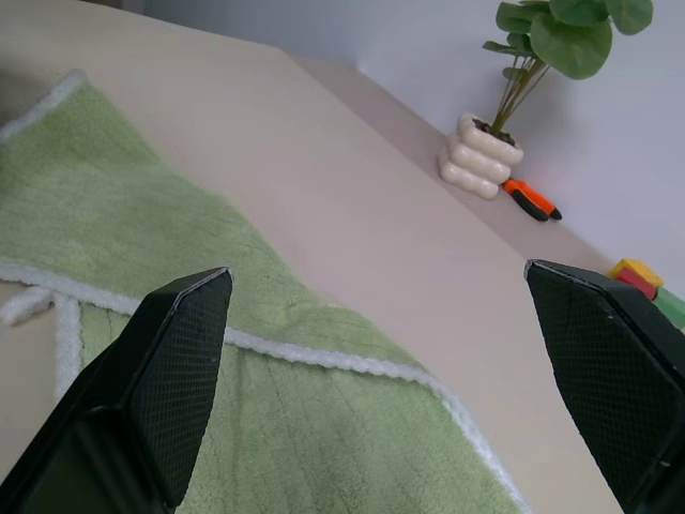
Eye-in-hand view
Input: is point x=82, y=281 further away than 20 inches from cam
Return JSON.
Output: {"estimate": false}
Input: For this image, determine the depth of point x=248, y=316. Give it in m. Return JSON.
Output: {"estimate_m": 0.244}
